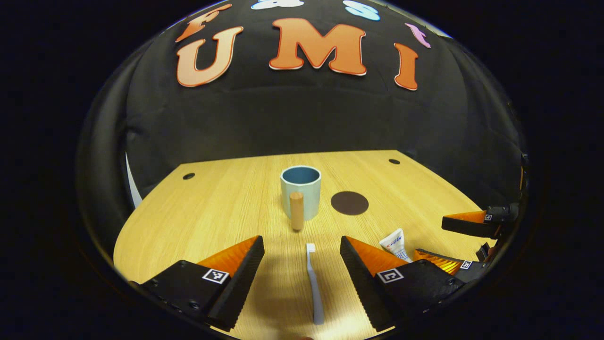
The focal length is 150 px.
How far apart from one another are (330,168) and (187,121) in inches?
24.79

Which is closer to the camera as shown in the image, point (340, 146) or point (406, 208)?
point (406, 208)

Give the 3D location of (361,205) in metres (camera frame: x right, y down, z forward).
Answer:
(0.135, 0.082, 0.320)

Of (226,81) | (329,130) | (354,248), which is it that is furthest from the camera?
(329,130)

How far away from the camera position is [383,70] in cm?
42.3

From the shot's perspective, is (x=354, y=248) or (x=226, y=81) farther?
(x=226, y=81)

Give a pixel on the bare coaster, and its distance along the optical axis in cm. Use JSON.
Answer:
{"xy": [349, 203], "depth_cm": 32.6}

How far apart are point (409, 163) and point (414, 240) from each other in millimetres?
459

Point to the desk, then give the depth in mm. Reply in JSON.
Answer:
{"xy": [212, 212], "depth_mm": 291}

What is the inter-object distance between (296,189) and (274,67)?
19.54 inches

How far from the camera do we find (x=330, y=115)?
22.22 inches

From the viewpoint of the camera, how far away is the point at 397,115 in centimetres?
56.1

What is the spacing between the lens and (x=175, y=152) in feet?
1.72

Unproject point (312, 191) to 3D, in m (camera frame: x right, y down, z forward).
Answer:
(0.017, 0.031, 0.247)

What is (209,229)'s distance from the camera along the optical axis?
24.5cm

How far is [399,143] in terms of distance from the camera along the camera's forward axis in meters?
0.65

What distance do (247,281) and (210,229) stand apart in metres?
0.23

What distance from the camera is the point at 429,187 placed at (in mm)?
367

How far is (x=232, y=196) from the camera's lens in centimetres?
35.1
